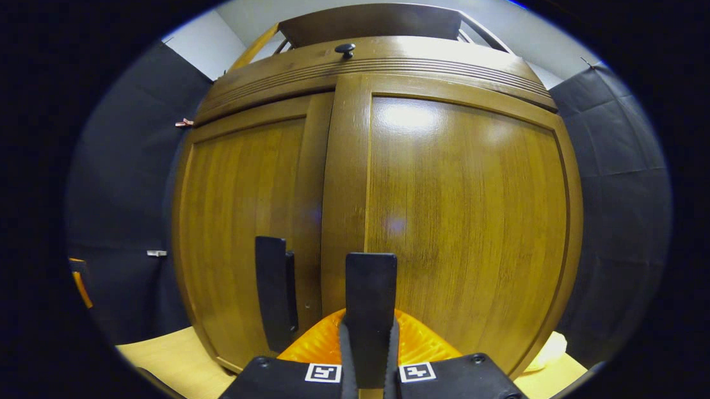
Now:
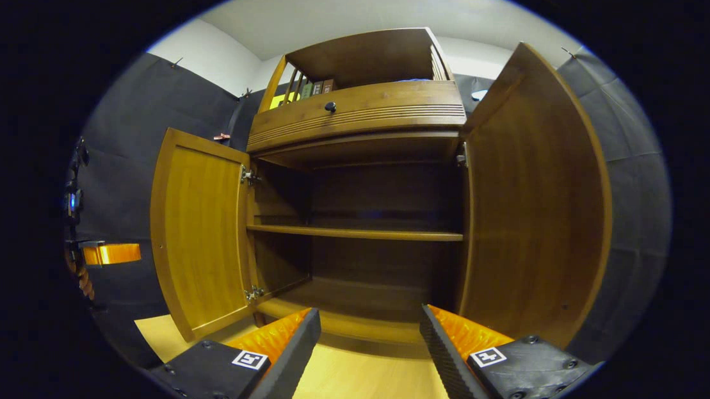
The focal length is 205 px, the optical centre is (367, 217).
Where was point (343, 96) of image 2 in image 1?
[361, 43]
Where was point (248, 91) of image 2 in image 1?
[225, 73]
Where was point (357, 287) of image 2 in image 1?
hidden
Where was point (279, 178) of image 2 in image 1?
hidden
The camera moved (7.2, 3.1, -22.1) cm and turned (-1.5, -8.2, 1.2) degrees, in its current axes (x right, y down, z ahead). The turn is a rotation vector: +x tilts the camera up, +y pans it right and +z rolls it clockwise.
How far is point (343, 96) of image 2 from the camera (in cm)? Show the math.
Match in image 1: (361, 43)
Lens distortion: too large to triangulate
Depth by eye ~ 40.5 cm
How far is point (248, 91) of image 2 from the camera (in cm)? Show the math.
Match in image 1: (225, 73)
Lens distortion: too large to triangulate
Depth by eye ~ 98.4 cm
